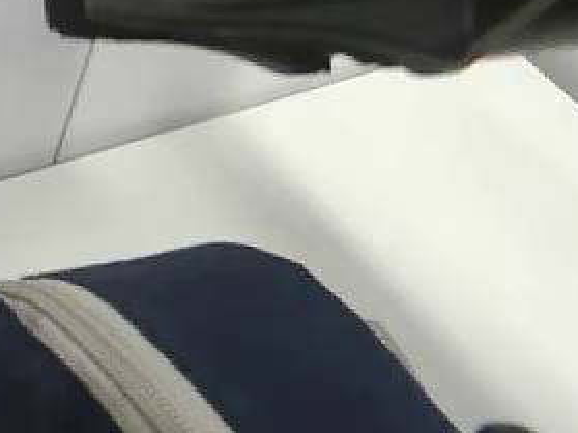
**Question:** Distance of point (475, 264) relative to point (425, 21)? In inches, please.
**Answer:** That's roughly 15.7 in.

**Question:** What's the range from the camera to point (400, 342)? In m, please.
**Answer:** 0.527 m from the camera.

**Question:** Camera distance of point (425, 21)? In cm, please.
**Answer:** It's about 21.4 cm away.

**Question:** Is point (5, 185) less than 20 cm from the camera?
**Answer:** nope

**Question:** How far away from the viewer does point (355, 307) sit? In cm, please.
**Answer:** It's 53.2 cm away.

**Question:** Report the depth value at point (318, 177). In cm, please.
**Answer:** I'd estimate 60.3 cm.

